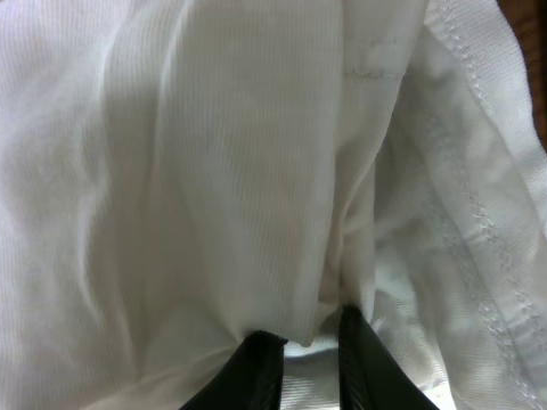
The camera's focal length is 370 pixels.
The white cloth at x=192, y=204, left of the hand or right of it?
left
